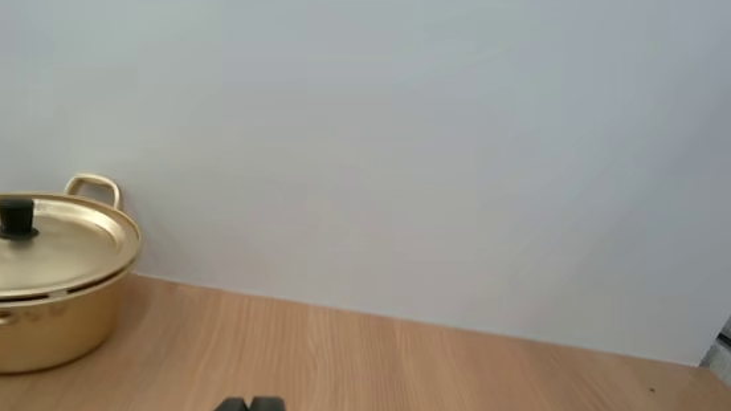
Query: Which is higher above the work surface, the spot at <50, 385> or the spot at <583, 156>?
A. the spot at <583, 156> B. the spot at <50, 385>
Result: A. the spot at <583, 156>
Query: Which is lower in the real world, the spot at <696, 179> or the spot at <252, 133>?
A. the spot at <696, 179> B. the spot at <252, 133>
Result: B. the spot at <252, 133>
